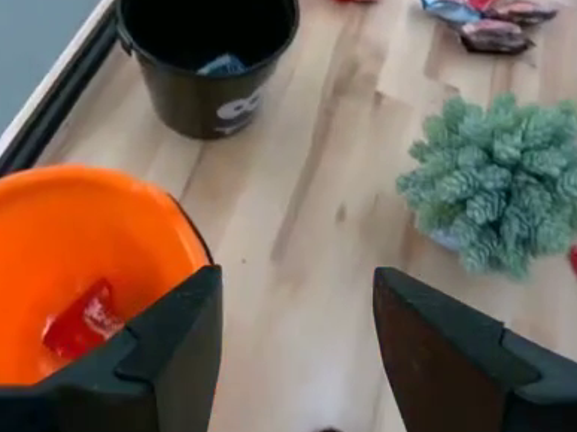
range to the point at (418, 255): 453 millimetres.
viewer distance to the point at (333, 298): 422 millimetres.
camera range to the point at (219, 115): 416 millimetres.
